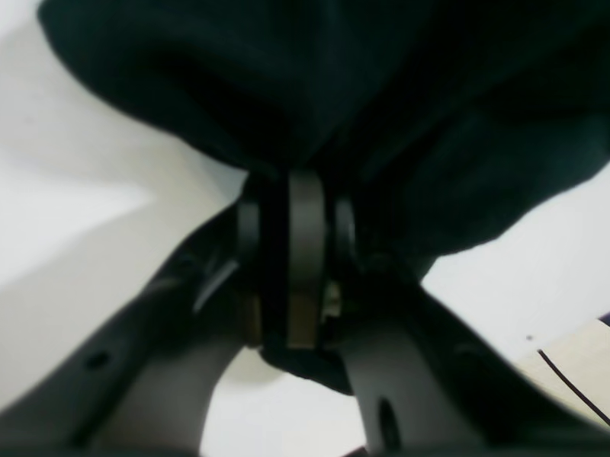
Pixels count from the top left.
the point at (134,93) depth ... 9.9 cm
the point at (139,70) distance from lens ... 9.7 cm
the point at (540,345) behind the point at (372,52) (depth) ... 6.4 cm
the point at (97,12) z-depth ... 9.2 cm
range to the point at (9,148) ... 10.5 cm
